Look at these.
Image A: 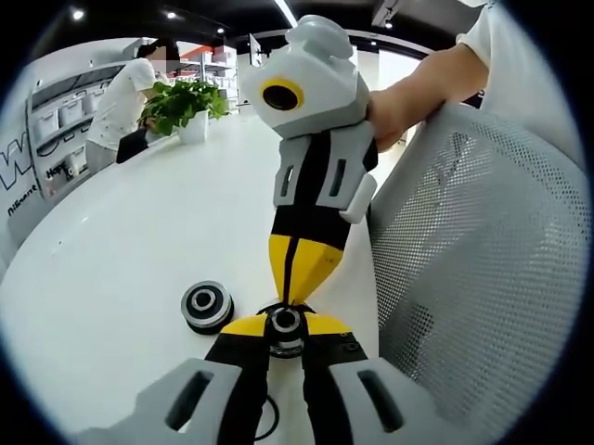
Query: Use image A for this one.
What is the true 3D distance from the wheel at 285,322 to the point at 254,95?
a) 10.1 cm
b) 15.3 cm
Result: b)
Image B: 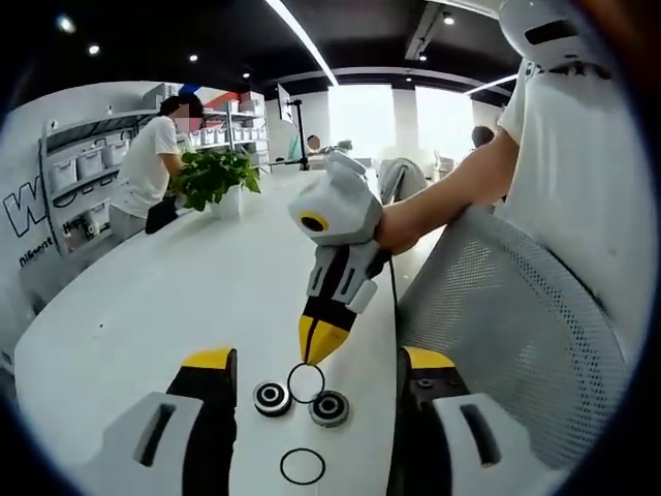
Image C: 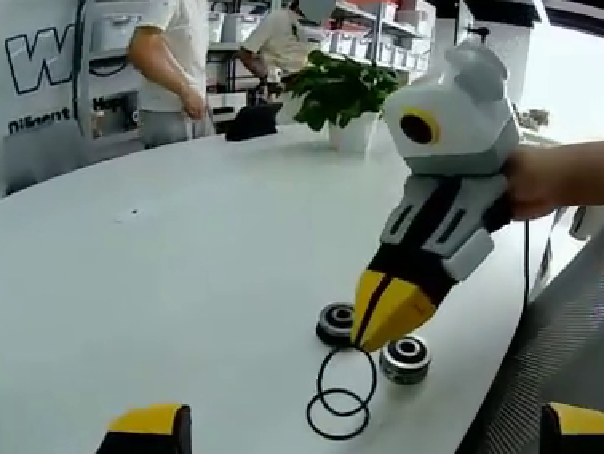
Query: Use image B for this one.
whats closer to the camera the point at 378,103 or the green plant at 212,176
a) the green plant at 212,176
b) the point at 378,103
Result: a)
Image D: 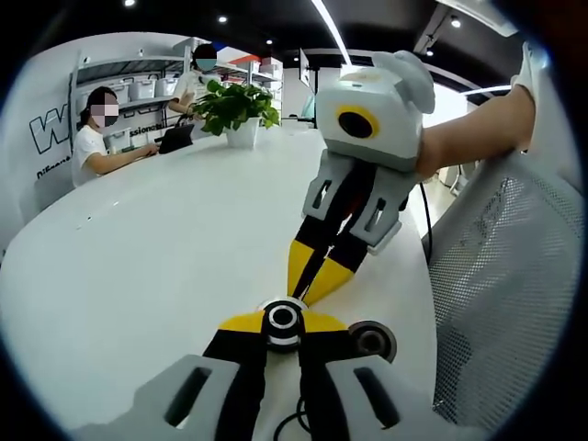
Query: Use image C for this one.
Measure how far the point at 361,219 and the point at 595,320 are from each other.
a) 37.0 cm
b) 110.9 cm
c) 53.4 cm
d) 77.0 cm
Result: a)
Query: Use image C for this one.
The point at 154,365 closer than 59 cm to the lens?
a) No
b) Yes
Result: b)
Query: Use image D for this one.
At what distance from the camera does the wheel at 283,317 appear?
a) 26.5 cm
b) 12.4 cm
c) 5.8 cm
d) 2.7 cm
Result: b)
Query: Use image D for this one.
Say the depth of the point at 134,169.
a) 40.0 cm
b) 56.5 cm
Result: b)
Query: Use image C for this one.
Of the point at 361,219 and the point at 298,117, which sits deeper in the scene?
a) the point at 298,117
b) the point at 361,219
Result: a)
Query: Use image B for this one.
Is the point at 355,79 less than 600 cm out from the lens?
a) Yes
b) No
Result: a)
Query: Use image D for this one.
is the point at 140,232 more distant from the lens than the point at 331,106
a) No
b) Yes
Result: b)
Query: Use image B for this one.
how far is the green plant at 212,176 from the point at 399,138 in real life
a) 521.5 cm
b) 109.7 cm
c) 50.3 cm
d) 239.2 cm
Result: a)
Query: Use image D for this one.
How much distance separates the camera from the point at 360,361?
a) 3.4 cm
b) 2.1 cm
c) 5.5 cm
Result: c)
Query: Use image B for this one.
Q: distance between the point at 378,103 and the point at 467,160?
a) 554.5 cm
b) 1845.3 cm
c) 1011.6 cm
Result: a)
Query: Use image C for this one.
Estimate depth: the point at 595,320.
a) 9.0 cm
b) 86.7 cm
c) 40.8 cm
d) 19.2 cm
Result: d)
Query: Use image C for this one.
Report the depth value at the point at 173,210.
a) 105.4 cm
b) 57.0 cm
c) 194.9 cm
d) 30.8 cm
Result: b)
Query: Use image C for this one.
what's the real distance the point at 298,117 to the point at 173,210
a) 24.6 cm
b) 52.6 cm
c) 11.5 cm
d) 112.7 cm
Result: b)
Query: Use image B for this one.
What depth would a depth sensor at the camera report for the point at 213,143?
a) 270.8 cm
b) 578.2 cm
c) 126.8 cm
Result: a)
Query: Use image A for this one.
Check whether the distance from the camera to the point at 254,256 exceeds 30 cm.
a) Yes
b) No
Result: b)
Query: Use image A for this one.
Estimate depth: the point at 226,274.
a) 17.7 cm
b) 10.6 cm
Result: a)
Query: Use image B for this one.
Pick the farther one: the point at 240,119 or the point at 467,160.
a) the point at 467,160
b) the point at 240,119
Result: b)
